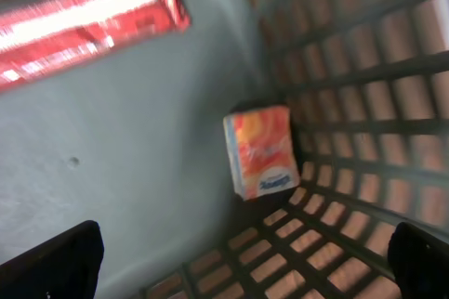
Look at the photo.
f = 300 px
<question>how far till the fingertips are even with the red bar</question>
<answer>14.6 cm</answer>
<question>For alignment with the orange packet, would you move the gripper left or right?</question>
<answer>right</answer>
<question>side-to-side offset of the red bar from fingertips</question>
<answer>13.0 cm left</answer>
